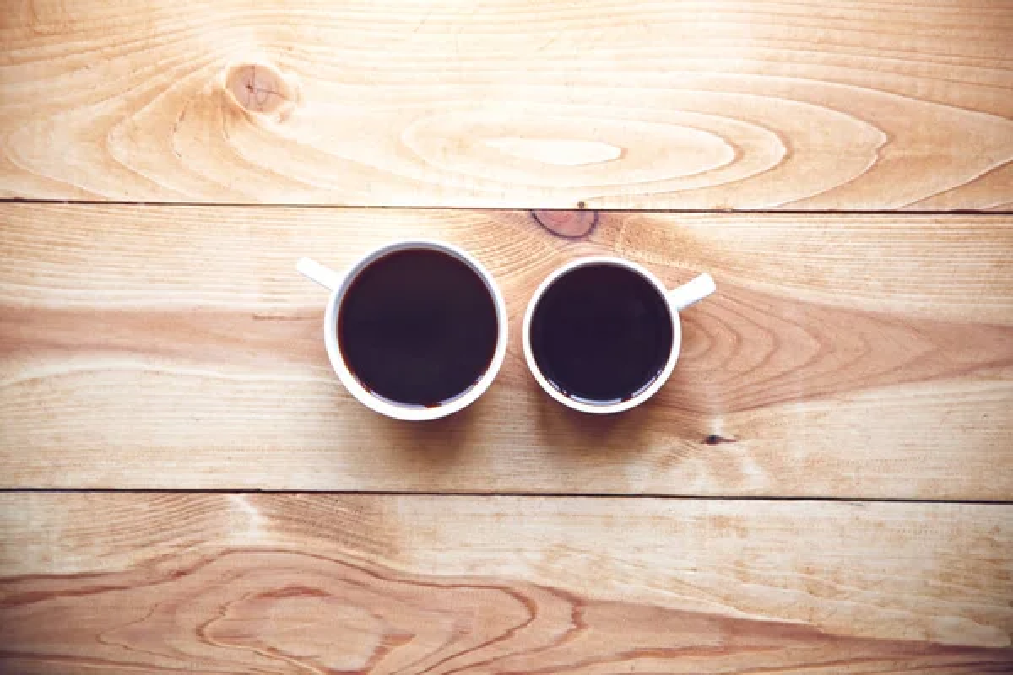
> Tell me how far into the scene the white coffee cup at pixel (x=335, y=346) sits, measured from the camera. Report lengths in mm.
379 millimeters
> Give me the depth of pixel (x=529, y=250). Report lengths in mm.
417 millimeters
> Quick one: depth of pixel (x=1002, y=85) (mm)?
416 millimeters
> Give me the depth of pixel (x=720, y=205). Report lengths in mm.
417 millimeters
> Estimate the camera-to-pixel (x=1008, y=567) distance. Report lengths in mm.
423 millimeters
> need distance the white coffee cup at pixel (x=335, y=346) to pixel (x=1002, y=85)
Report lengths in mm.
361 millimeters
